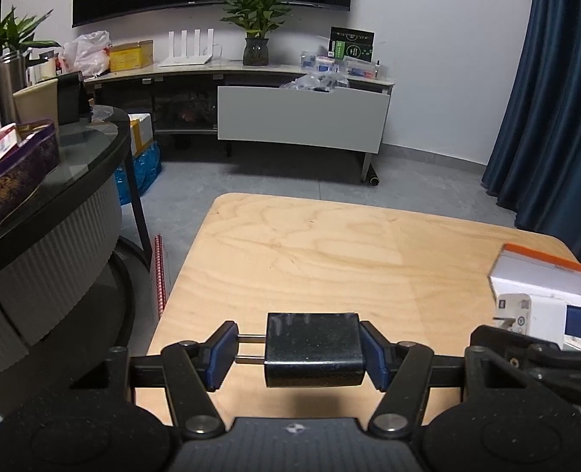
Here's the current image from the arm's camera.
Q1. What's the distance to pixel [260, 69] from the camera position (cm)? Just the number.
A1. 105.2

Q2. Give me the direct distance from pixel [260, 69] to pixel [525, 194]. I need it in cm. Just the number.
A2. 128.6

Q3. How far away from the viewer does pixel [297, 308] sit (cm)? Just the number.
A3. 26.4

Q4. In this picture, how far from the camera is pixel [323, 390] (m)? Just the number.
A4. 0.204

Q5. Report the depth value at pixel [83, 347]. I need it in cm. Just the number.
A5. 55.6

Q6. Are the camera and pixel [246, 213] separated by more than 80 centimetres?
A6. no

